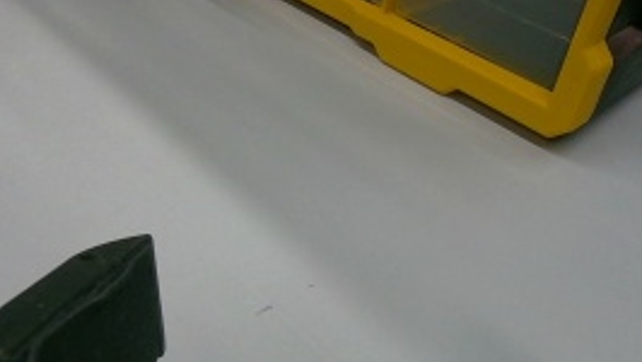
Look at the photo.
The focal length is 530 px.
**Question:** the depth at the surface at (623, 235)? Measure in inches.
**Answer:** about 8.7 in

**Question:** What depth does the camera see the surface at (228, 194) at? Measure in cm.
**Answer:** about 22.8 cm

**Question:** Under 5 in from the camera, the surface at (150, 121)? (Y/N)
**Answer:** N

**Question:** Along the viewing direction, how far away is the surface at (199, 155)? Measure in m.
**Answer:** about 0.248 m

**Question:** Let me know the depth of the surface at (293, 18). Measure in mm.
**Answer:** about 372 mm

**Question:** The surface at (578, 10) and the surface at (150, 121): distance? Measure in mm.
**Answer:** about 209 mm

